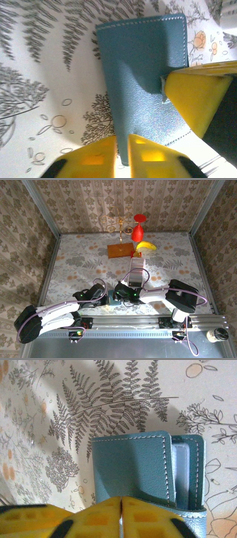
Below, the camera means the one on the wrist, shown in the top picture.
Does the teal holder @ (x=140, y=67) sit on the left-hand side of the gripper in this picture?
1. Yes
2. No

2.

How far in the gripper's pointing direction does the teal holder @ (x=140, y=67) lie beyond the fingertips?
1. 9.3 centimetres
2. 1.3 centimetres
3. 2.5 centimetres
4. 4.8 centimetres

3.

